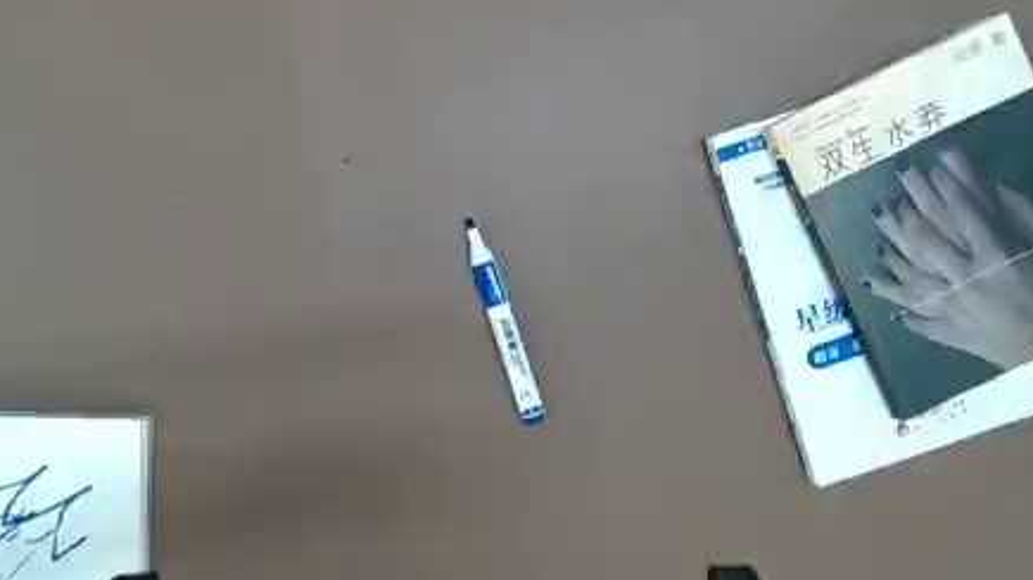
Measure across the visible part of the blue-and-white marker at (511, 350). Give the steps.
Real span ≈ 13.6 cm
Edge pixels: (469, 219), (535, 422)
Span in the image = √((535 - 469)² + (422 - 219)²) = 213 px
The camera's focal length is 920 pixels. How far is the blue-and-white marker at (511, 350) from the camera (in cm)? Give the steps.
Distance = focal length × real span / span in the image = 920 × 13.6 / 213 = 58.7 cm
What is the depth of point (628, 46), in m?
0.59
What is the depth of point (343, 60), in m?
0.59
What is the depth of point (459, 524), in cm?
59.9
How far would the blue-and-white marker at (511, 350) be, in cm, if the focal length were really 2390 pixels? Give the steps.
Distance = focal length × real span / span in the image = 2390 × 13.6 / 213 = 152.6 cm
